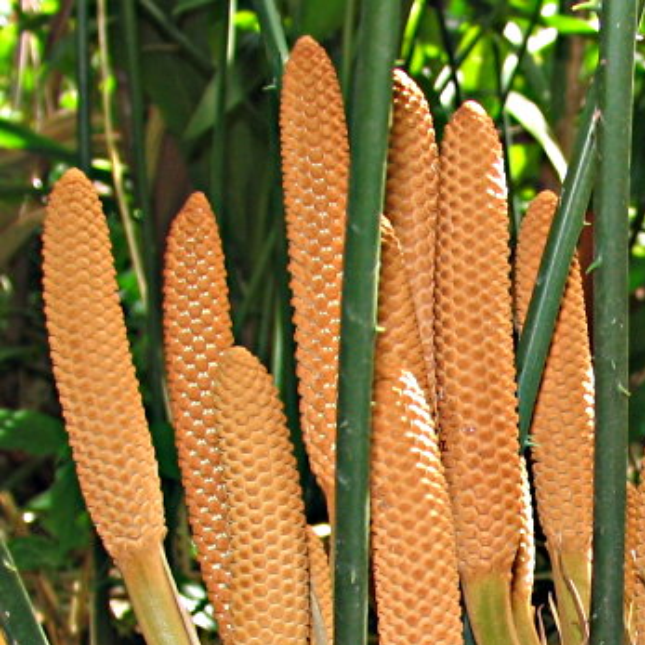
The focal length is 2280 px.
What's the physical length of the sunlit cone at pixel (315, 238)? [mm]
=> 143
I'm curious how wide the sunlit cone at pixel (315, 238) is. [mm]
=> 17
